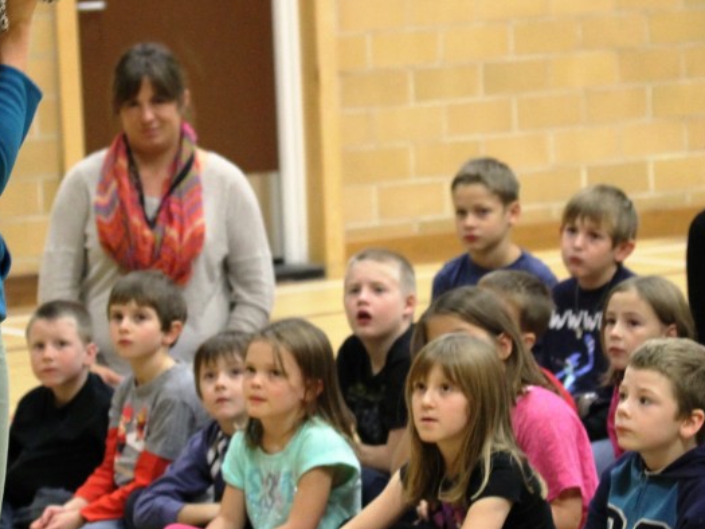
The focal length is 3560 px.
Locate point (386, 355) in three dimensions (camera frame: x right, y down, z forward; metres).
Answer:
(0.07, 0.20, 7.81)

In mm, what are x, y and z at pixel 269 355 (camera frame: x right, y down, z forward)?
(-164, 179, 7050)

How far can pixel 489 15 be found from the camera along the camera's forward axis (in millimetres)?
15460

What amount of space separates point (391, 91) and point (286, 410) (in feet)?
26.8

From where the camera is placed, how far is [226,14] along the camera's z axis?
48.6 ft

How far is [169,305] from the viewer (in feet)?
26.6

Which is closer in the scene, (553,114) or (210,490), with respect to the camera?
(210,490)

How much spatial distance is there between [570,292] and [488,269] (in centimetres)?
29

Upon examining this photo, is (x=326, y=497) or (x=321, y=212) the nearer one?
(x=326, y=497)

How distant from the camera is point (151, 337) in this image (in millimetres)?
8010

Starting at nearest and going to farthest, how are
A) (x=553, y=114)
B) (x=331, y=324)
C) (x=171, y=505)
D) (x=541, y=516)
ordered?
(x=541, y=516)
(x=171, y=505)
(x=331, y=324)
(x=553, y=114)

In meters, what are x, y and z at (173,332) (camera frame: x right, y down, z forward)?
(-0.41, 0.16, 8.17)

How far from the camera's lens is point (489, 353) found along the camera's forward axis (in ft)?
20.9

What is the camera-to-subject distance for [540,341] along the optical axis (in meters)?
8.26

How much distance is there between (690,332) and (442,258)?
816 centimetres

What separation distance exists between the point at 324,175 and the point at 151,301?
22.5 ft

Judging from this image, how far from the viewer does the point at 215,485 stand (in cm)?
771

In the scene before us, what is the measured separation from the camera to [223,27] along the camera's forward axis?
14.8m

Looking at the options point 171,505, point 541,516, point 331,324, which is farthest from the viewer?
point 331,324

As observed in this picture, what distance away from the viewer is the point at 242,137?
1498 cm

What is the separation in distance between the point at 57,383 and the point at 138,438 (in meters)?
0.41

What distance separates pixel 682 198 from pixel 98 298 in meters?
7.56
